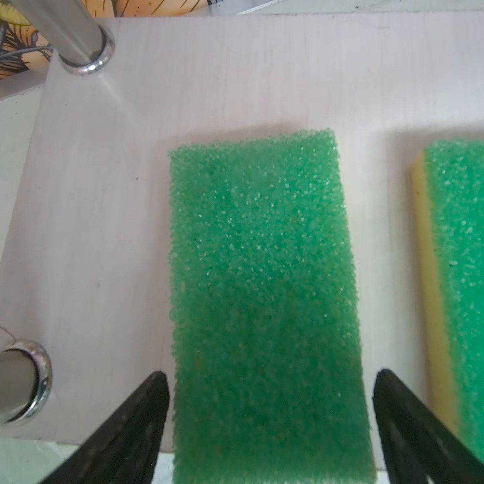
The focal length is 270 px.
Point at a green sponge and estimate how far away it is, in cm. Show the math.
Position in the image: (272, 417)
Opposite edges: (172, 309), (356, 306)
Size in pixels = sqrt((356 - 172)**2 + (309 - 306)**2) = 184 px
True size ~ 6.8 cm
Distance from the camera = focal length * true size / size in pixels = 270 * 6.8 / 184 = 10.0 cm
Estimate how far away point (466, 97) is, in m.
0.13
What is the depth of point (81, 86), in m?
0.14
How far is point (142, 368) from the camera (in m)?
0.11
